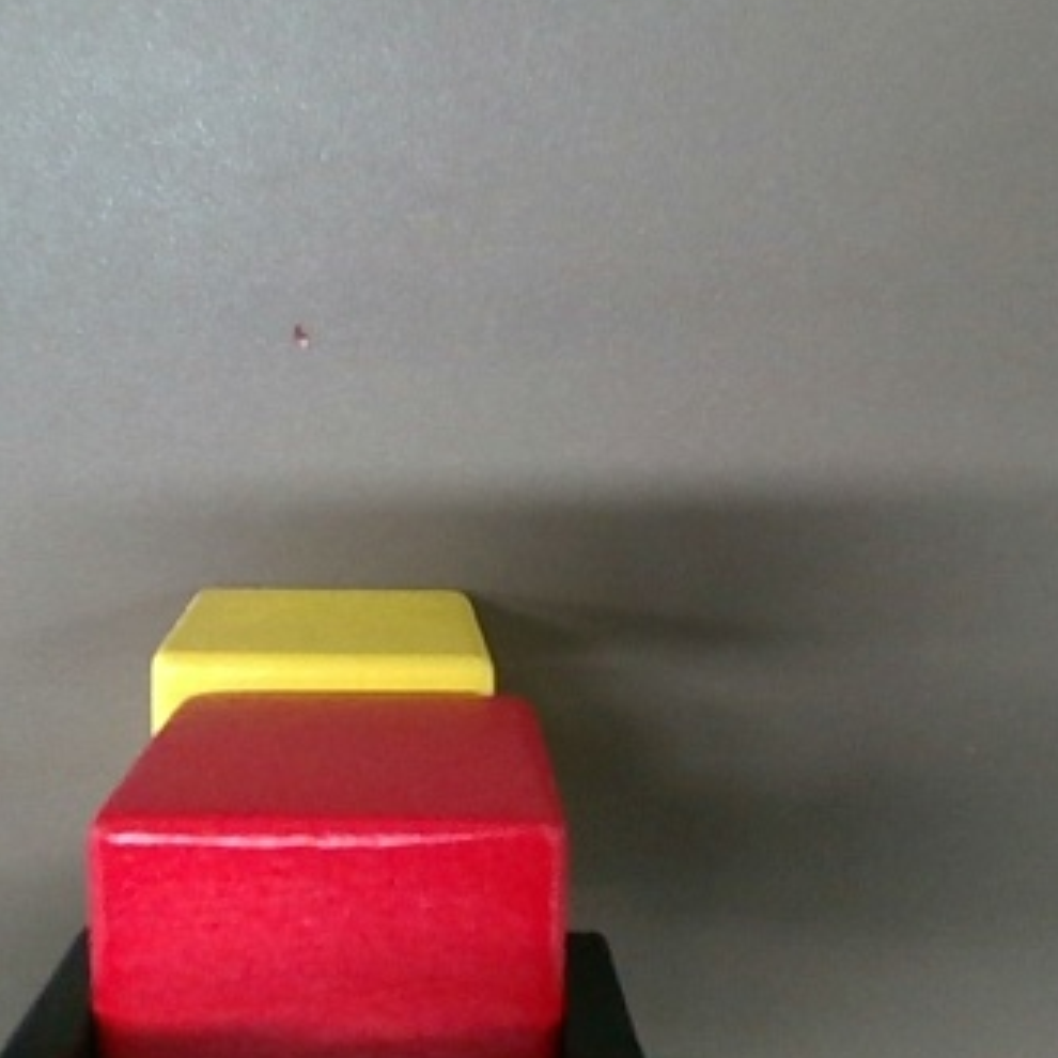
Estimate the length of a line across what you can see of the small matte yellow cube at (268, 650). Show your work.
Physical size ≈ 5.1 cm
Edges: (151, 664), (479, 626)
Size in the image = √((479 − 151)² + (664 − 626)²) = 330 px
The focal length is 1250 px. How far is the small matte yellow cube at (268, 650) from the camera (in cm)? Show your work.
Distance = focal length × physical size / size in the image = 1250 × 5.1 / 330 = 19.3 cm
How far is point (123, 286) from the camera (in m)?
0.21
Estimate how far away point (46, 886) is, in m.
0.23
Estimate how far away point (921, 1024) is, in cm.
23.6
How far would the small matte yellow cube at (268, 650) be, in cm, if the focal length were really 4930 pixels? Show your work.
Distance = focal length × physical size / size in the image = 4930 × 5.1 / 330 = 76.2 cm
